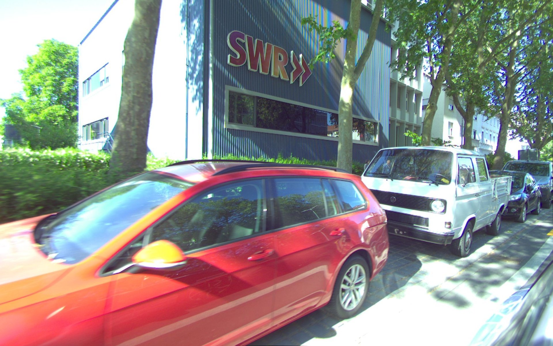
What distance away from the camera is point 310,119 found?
17.0 m

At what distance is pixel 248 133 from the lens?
14073 mm

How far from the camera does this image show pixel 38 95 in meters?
38.3

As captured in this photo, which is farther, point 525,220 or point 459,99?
point 459,99

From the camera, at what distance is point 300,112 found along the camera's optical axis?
16.4 m

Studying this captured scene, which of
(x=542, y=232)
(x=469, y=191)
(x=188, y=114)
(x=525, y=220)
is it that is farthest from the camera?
(x=188, y=114)

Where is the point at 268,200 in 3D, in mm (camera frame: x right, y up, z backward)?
(-49, -376, -3677)

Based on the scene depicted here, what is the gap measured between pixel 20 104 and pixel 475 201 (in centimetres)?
4757

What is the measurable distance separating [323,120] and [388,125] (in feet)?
26.0

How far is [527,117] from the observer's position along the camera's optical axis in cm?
3028

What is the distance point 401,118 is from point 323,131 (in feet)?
42.4

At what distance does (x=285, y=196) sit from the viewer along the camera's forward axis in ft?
10.8

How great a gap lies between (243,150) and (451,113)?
34.4 m

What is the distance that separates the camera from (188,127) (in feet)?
43.5

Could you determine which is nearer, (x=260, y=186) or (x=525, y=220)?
(x=260, y=186)

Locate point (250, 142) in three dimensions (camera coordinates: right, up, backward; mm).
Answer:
(-1130, 1304, -14163)

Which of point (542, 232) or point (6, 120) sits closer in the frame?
point (542, 232)

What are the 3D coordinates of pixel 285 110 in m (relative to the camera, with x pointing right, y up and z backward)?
(0.72, 3.16, -15.78)

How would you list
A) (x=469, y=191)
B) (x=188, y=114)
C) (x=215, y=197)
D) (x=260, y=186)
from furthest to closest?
(x=188, y=114), (x=469, y=191), (x=215, y=197), (x=260, y=186)

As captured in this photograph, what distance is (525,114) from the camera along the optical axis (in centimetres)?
3052

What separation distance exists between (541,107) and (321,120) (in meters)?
25.6

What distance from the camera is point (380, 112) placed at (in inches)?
871

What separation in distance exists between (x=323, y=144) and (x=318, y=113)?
6.09 feet
